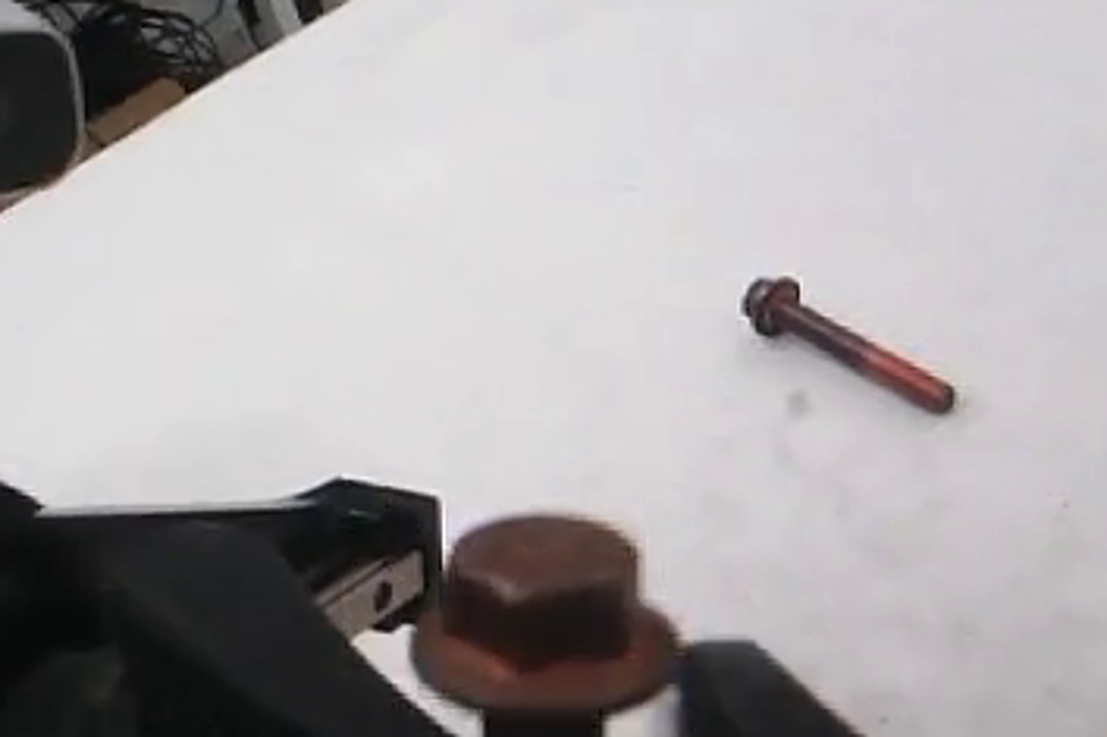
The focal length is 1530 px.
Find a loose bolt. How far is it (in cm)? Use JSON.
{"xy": [848, 346], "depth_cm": 47.1}
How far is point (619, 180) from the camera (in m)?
0.592
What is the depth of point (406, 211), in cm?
61.8
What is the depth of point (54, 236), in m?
0.685
